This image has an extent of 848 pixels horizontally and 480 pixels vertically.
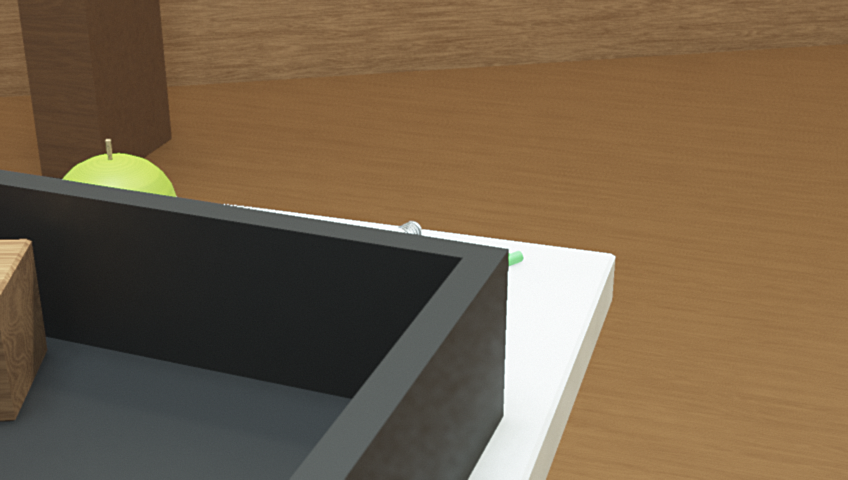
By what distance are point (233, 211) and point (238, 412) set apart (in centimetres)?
8.1

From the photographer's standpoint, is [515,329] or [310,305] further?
[515,329]

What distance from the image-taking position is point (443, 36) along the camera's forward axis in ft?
13.114

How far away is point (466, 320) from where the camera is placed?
1.378 feet

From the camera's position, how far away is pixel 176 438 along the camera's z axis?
1.553ft

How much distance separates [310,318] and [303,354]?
0.018m

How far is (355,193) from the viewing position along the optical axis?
3.076 meters

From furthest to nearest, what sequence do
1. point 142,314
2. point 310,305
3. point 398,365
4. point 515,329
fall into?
point 515,329, point 142,314, point 310,305, point 398,365

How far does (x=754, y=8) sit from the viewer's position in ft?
13.759

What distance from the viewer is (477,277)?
17.30 inches

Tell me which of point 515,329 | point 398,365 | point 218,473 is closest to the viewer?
point 398,365

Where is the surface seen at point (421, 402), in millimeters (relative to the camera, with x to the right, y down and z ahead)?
(-1, 51, 385)

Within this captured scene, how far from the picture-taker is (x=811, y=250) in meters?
2.775

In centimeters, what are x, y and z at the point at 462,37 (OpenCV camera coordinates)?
(12.7, -66.6, 401.2)

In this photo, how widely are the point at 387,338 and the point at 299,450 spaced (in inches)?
2.17

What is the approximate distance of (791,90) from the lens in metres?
3.843

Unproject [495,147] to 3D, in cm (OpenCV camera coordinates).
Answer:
(19.8, -25.6, 337.6)

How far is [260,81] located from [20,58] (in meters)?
0.735

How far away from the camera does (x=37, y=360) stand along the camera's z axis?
1.693 ft

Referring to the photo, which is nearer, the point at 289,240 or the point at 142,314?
the point at 289,240

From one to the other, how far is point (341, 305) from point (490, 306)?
6.7 cm

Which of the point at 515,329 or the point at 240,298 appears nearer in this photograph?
the point at 240,298

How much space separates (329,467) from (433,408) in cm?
7.1
